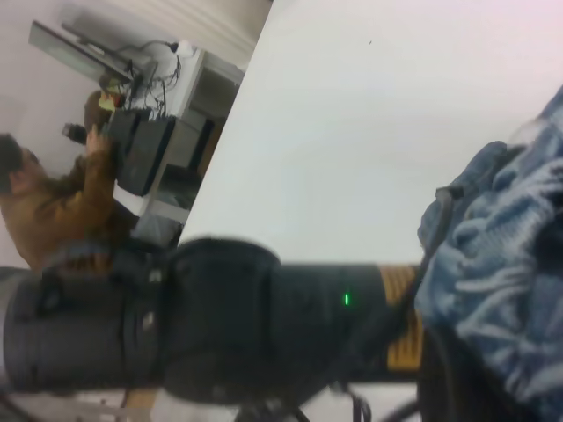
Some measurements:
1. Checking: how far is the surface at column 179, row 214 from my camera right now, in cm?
189.6 cm
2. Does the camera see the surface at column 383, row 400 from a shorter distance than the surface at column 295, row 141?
yes
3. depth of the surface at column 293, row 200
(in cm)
69.4 cm
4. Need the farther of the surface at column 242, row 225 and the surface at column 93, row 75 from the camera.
the surface at column 93, row 75
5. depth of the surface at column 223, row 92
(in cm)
207.0 cm
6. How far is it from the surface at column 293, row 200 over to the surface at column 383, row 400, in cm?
30.0 cm
